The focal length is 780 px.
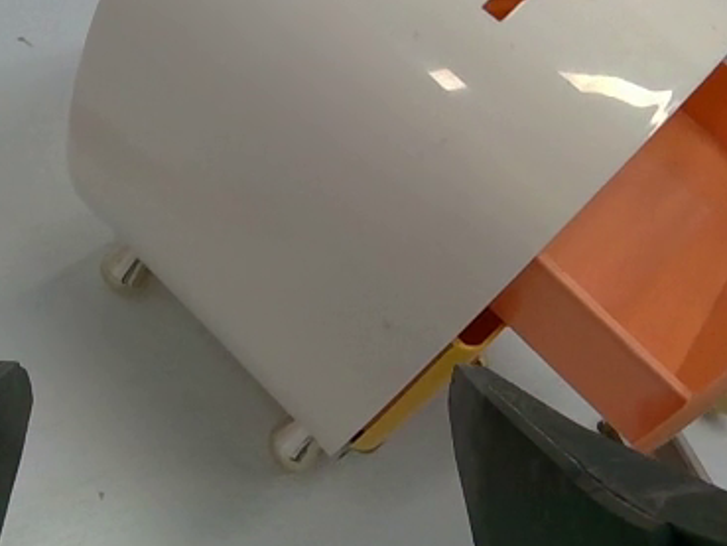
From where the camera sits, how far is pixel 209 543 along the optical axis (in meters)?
0.34

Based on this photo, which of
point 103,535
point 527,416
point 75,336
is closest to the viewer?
point 527,416

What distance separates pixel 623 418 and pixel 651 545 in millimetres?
169

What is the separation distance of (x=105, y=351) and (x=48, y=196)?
0.10 m

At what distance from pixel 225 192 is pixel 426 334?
3.15 inches

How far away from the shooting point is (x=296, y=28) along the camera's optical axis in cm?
22.6

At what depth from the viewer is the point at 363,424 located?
10.88 inches

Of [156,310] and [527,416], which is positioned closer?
[527,416]

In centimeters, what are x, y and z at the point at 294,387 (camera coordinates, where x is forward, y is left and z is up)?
(28.8, 2.6, -4.3)

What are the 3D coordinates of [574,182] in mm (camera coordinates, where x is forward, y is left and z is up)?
(220, -57, 24)

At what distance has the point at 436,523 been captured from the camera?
0.40 m

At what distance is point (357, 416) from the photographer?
274mm

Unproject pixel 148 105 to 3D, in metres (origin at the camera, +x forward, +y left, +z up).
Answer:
(0.259, 0.073, 0.057)

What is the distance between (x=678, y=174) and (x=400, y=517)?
0.21m

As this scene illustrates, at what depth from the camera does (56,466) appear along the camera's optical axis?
1.079 feet

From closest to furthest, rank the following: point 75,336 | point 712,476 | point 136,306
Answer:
1. point 75,336
2. point 136,306
3. point 712,476

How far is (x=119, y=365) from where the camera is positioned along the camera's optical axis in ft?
1.21

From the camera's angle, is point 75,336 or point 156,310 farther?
point 156,310

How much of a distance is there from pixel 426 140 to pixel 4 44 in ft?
1.13

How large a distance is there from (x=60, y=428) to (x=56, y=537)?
0.163 ft

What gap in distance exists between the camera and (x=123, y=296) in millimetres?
393

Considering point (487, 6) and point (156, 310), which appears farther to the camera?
point (156, 310)

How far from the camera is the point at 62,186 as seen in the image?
413 mm
